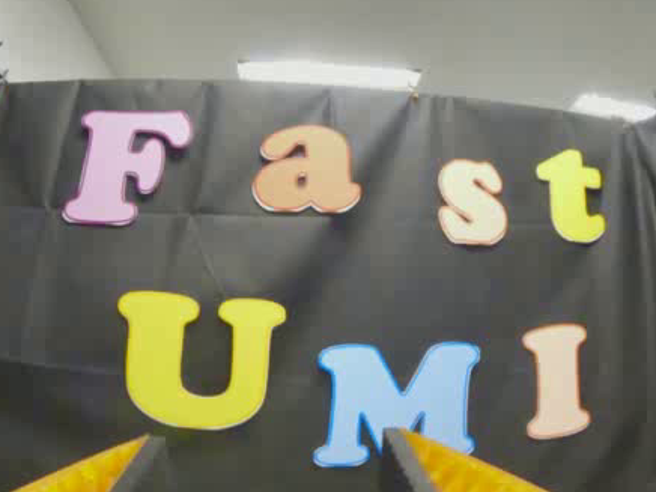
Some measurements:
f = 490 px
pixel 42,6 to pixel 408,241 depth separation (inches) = 50.8
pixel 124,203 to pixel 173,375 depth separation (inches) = 5.7
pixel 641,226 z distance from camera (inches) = 37.1
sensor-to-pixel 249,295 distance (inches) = 41.9
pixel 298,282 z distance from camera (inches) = 42.9
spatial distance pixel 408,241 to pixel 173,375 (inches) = 25.3
